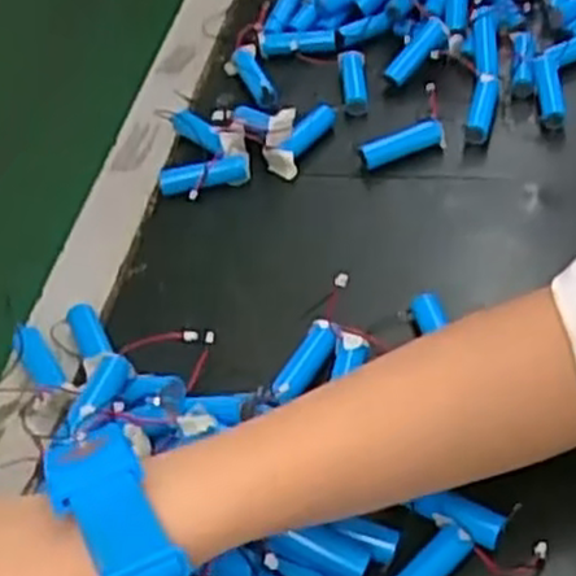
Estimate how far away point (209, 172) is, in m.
0.528
